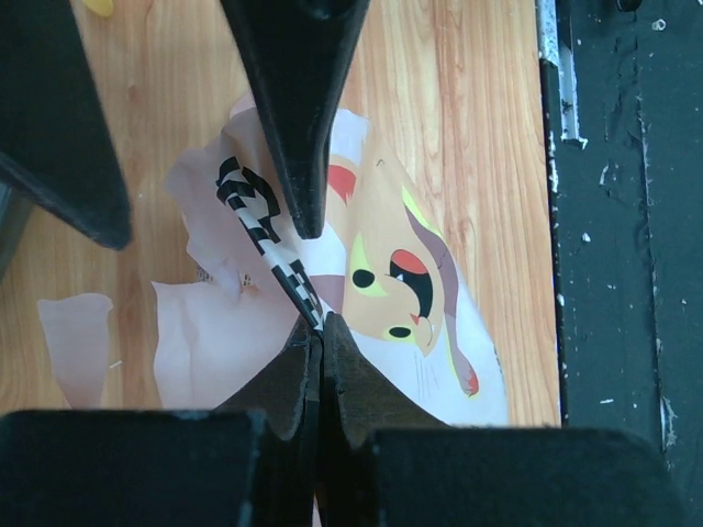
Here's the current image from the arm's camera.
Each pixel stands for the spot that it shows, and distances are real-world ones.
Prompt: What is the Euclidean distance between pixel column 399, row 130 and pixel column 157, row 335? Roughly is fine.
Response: approx. 196 millimetres

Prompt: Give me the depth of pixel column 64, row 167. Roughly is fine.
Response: approx. 108 millimetres

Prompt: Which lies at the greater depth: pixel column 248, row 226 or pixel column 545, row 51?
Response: pixel column 545, row 51

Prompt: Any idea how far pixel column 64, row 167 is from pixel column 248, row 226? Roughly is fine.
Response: approx. 46 millimetres

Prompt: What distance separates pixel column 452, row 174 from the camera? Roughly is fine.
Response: approx. 307 millimetres

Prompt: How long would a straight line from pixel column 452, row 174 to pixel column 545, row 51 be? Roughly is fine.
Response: approx. 105 millimetres

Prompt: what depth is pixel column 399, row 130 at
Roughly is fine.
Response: approx. 304 millimetres

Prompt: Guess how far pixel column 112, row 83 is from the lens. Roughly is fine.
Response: approx. 283 millimetres

